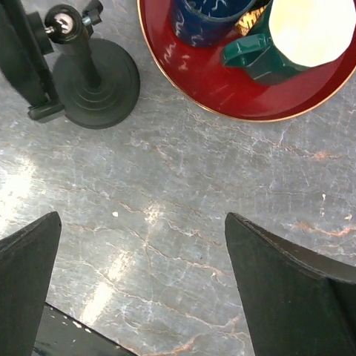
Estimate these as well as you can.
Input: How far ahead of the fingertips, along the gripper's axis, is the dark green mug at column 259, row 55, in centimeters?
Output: Around 21.4 centimeters forward.
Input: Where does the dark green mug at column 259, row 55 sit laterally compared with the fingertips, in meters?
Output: Something like 0.122 meters right.
